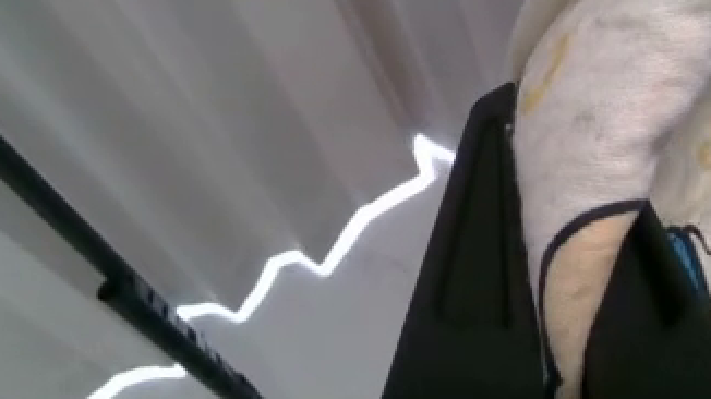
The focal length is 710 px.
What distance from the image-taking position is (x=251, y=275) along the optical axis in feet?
4.715

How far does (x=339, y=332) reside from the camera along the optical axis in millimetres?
1399

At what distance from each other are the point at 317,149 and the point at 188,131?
0.876ft

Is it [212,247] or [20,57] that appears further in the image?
[212,247]

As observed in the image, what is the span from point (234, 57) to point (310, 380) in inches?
24.25

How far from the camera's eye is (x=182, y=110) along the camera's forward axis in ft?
3.577

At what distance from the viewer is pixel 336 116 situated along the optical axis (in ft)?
4.223

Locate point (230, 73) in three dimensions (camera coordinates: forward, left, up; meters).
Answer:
(1.097, 0.185, 0.191)

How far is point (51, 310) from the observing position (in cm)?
120.0

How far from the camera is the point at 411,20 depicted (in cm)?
122.2

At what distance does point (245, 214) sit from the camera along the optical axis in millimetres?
1310

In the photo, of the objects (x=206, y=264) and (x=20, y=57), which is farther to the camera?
(x=206, y=264)

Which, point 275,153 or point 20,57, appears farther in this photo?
point 275,153

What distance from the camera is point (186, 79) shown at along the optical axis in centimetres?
106.3

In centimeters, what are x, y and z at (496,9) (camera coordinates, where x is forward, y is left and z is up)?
(132.4, -27.1, 36.5)

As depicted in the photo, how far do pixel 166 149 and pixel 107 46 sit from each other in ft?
0.672

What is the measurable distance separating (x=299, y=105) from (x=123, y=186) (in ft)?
0.983

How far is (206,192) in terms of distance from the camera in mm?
1219

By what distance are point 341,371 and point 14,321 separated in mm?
531

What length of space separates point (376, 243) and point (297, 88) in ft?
1.370

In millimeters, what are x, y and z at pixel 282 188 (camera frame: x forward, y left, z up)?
(1330, 127, 21)
